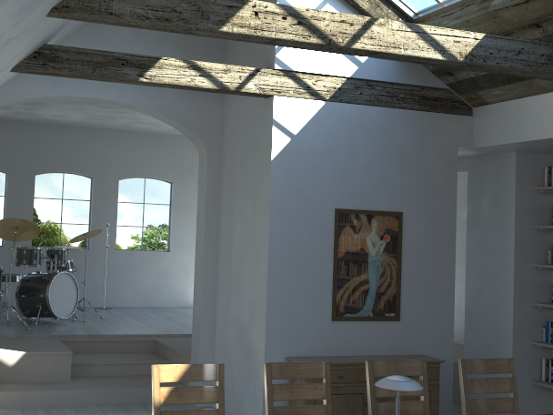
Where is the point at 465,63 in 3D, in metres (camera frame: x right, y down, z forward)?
(1.34, -1.03, 5.88)

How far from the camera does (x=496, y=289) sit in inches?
344

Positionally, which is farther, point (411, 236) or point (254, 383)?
point (411, 236)

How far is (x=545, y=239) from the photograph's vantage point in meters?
8.68

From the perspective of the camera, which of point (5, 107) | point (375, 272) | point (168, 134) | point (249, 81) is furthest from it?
point (168, 134)

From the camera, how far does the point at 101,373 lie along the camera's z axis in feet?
29.4

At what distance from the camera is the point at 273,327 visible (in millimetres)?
7370

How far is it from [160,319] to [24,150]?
11.8ft

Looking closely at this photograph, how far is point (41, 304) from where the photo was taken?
10.4 m

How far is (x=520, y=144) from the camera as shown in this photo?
789cm

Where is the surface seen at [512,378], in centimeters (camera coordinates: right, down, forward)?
(167, 121, 596)

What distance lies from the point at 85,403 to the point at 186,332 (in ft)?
7.76

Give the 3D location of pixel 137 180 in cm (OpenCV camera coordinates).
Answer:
(-235, -45, 1352)

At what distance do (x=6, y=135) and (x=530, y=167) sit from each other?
797 cm

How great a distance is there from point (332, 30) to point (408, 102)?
9.09 feet

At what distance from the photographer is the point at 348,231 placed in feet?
25.3

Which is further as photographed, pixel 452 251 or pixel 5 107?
pixel 5 107

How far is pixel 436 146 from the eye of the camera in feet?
26.7

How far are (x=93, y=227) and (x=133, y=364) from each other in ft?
14.6

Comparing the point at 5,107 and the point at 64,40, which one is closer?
the point at 64,40

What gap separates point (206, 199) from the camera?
333 inches

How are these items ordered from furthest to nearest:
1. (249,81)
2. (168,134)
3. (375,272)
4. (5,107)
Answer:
1. (168,134)
2. (5,107)
3. (375,272)
4. (249,81)

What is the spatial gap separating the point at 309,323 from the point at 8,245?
6.76 metres
